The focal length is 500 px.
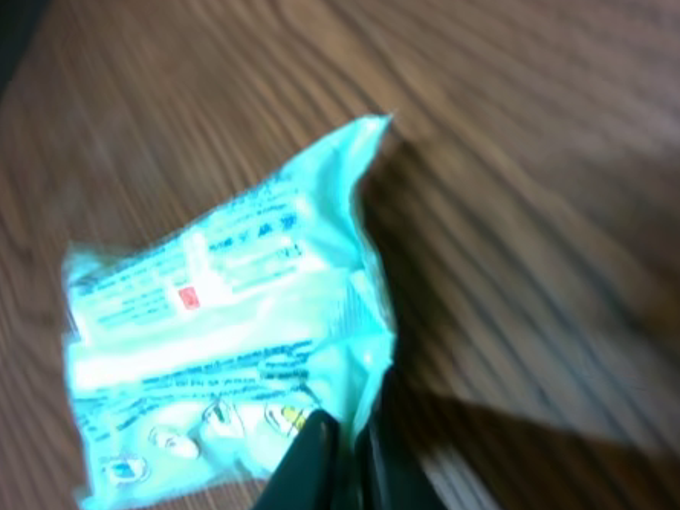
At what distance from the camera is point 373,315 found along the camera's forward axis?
9.4 cm

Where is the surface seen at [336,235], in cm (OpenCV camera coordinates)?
(0.0, -0.4, 9.6)

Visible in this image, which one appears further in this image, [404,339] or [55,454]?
[55,454]

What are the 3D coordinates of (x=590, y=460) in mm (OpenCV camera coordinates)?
(47, 38, 91)

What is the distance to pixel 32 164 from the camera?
9.02 inches

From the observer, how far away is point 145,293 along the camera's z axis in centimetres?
12.1

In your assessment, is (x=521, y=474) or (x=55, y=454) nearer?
(x=521, y=474)

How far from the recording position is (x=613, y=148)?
0.311ft

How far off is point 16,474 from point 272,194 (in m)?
0.189

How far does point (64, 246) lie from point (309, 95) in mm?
129

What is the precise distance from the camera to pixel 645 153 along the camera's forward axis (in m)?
0.092

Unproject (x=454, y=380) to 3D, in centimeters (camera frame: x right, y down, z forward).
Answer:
(2.5, 2.7, 10.7)

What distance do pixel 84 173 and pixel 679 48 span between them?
201mm

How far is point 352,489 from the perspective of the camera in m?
0.082

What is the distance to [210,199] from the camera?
15.7cm

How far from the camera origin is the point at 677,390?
85 millimetres

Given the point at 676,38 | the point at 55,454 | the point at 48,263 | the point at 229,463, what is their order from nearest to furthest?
the point at 676,38 < the point at 229,463 < the point at 55,454 < the point at 48,263

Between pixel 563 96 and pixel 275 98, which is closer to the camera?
pixel 563 96

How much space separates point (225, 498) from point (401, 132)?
4.37 inches

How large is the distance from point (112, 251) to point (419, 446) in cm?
13.4

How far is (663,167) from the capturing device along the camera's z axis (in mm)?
90

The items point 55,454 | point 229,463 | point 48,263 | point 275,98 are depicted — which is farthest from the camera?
point 48,263

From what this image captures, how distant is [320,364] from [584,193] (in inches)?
2.47
